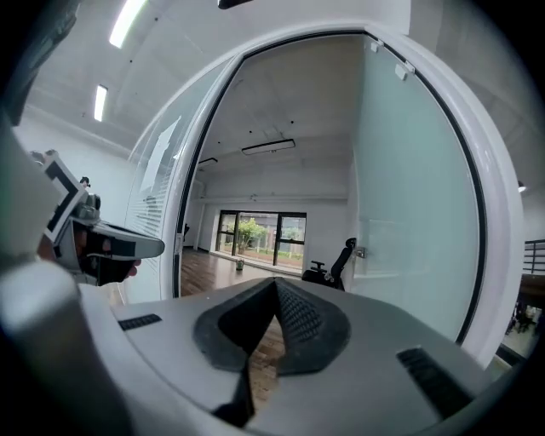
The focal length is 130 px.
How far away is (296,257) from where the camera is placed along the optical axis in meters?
3.794

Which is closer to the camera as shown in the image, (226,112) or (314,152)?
(226,112)

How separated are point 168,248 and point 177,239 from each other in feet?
0.156

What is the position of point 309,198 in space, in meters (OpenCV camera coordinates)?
(0.935, -0.441, 3.216)

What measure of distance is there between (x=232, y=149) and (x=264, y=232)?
112.67 inches

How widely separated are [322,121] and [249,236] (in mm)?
4101

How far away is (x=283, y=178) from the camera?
12.846ft

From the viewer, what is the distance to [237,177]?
15.639 ft

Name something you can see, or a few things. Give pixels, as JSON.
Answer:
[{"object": "door", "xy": [409, 214]}]

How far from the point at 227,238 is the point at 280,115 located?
4576 mm

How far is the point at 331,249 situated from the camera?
311.7 cm

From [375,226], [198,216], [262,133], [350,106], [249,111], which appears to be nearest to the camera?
[375,226]

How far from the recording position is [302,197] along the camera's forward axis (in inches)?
128.47

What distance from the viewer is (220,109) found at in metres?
2.155

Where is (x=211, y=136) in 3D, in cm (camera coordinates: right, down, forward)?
(-169.6, -218.7, 301.2)

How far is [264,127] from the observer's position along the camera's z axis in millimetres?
2636

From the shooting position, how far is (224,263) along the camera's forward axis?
3.792 meters

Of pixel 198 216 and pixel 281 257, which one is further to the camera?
pixel 198 216
